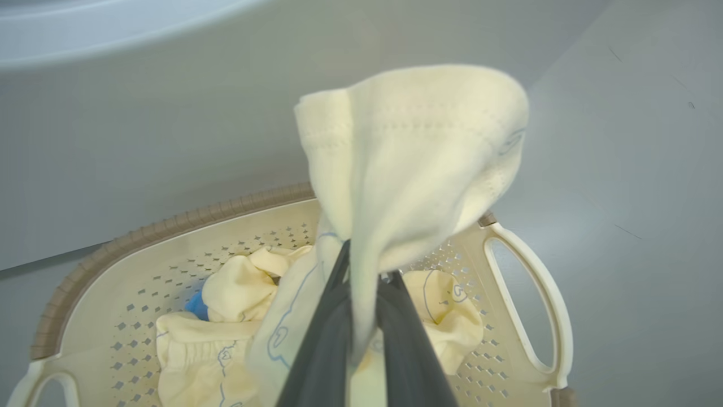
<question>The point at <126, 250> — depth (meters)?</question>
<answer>0.175m</answer>
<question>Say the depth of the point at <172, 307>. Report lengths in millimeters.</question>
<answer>211mm</answer>
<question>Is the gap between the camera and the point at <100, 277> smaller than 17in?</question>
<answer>yes</answer>
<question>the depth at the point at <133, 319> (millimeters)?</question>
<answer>192mm</answer>
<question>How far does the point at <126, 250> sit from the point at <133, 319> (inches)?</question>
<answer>2.3in</answer>
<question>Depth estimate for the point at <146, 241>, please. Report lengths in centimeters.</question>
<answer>17.5cm</answer>
